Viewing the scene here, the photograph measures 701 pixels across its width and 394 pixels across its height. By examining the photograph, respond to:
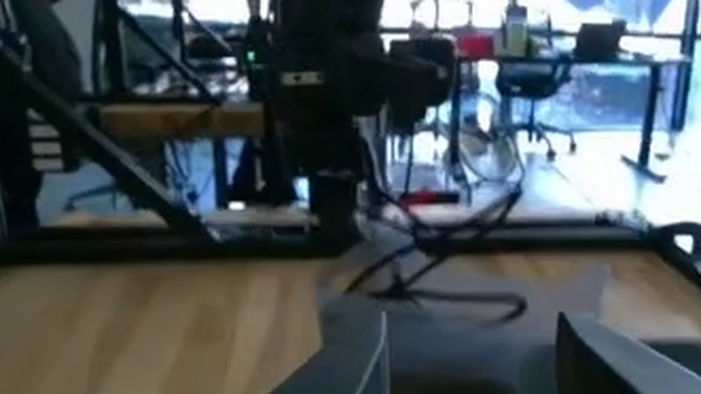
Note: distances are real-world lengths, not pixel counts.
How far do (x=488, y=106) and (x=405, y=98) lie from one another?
3975mm

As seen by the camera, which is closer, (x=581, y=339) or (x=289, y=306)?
(x=581, y=339)

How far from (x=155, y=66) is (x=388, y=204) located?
153.0 centimetres

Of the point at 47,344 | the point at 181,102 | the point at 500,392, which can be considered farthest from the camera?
the point at 181,102

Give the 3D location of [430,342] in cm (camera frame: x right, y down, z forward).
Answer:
(5.3, 9.4, 43.8)

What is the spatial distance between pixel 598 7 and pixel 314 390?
4.743 meters

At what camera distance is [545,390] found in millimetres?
386

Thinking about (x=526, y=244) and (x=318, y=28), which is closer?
(x=318, y=28)

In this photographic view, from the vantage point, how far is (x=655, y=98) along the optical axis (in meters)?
4.359

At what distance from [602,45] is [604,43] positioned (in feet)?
0.065

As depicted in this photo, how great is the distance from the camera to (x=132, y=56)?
79.54 inches

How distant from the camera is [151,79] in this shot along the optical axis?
7.024 ft

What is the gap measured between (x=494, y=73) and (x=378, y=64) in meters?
3.986

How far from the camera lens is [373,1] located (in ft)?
2.018

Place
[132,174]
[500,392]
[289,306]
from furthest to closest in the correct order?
1. [132,174]
2. [289,306]
3. [500,392]

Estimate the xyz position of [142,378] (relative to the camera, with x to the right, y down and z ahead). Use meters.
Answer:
(-0.152, 0.135, 0.519)

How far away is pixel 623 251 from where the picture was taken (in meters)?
0.766

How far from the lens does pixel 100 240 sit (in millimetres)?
765

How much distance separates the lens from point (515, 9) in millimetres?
4355

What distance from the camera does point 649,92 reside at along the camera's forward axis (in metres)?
4.360

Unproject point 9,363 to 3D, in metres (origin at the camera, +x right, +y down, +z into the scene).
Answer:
(-0.260, 0.128, 0.547)

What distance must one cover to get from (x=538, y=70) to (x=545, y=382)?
420.7 cm

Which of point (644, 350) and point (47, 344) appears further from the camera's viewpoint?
point (47, 344)
